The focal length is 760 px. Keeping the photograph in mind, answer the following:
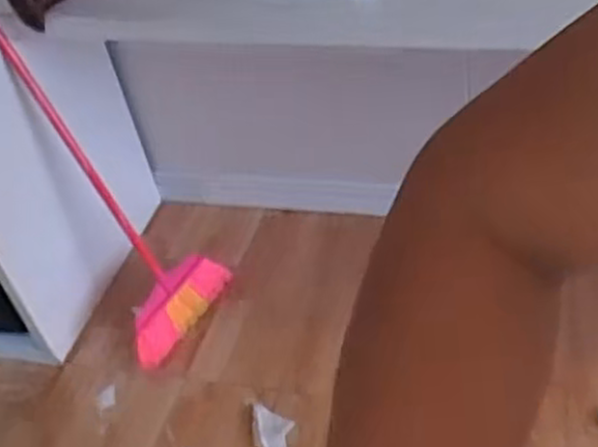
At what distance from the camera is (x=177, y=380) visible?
68.72 inches

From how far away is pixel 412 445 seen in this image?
302 mm

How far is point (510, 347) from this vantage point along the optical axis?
0.991 ft

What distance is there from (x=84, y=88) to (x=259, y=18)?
592 mm

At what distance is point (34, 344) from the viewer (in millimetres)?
1799

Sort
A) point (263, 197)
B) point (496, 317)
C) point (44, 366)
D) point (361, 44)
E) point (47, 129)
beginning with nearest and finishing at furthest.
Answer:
point (496, 317) → point (361, 44) → point (47, 129) → point (44, 366) → point (263, 197)

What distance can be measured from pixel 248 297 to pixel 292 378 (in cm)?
22.8

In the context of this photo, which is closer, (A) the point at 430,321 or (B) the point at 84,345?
(A) the point at 430,321

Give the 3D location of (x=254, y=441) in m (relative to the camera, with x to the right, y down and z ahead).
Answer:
(-0.089, 0.445, 1.573)

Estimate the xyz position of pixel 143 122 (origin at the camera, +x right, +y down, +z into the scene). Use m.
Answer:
(-0.396, -0.260, 1.957)

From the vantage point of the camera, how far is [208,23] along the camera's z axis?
1.43 metres

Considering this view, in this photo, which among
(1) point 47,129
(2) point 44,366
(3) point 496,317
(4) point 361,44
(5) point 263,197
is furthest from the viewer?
(5) point 263,197

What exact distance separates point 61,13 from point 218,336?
773 millimetres

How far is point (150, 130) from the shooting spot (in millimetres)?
1969

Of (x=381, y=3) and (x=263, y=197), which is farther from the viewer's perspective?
(x=263, y=197)

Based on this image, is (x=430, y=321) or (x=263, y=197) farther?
(x=263, y=197)

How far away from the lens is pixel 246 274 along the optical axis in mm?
1801

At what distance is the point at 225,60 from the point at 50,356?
2.682 ft

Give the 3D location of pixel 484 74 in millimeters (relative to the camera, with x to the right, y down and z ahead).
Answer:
(373, -299, 1495)

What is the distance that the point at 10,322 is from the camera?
1810 millimetres

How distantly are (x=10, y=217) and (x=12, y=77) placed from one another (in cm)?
28.2

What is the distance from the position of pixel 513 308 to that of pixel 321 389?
1.33 meters

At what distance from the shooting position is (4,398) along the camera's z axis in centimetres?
176.9
